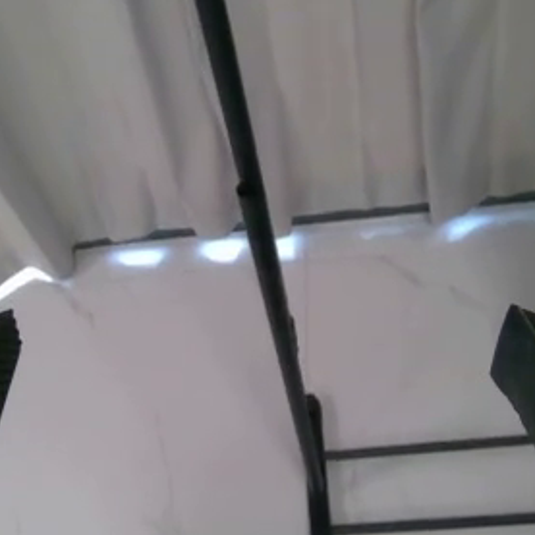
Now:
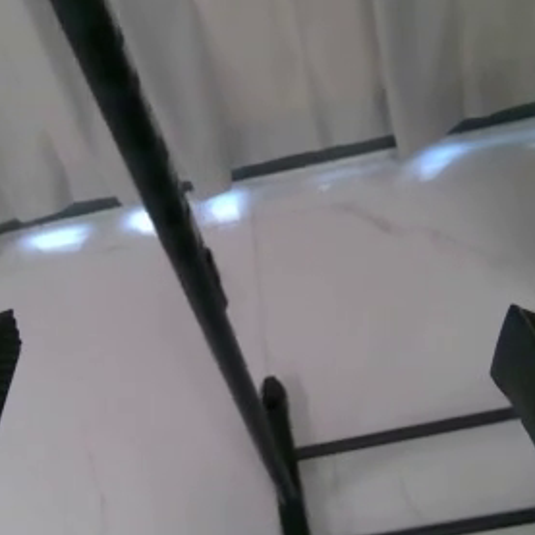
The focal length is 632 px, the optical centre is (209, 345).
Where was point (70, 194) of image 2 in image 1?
[155, 222]
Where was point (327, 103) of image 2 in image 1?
[377, 171]
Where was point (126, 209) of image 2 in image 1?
[200, 239]
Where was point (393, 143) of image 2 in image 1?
[427, 209]
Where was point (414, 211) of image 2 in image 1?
[439, 269]
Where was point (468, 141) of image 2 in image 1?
[490, 214]
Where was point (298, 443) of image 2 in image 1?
[327, 447]
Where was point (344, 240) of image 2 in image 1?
[379, 286]
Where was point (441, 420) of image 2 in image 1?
[440, 441]
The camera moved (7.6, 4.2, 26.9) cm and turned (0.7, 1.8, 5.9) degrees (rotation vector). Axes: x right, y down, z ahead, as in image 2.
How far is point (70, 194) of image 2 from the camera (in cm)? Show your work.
In image 1: (155, 222)
Lens distortion: small
Without the rotation = (155, 222) rotated by (-0.7, -1.8, -5.9) degrees = (123, 237)
Parallax in x = 123 - 70 = 53 px
Pixels from centre = 123 - 209 = -86 px
Depth = (focal length * move right - pixels from centre * move ahead) / parallax = (632 * 7.6 - (-86) * 26.9) / 53 = (4803.2 - (-2313.4)) / 53 = 7116.6 / 53 = 134.3 cm
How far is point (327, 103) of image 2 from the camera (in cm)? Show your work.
In image 1: (377, 171)
Lens distortion: small
Without the rotation = (377, 171) rotated by (-0.7, -1.8, -5.9) degrees = (337, 165)
Parallax in y = 165 - 103 = 62 px
Pixels from centre = 165 - 345 = -180 px
Depth = (focal length * move down - pixels from centre * move ahead) / parallax = (632 * 4.2 - (-180) * 26.9) / 62 = (2654.4 - (-4842)) / 62 = 7496.4 / 62 = 120.9 cm
